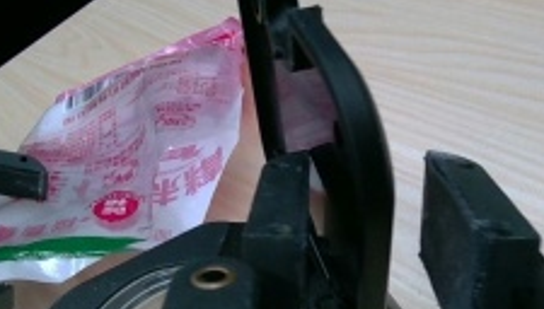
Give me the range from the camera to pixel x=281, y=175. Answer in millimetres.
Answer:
91 mm
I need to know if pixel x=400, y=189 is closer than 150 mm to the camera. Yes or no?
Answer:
no
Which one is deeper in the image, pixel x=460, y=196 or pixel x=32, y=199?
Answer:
pixel x=32, y=199
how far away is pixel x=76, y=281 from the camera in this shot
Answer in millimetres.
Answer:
287 mm
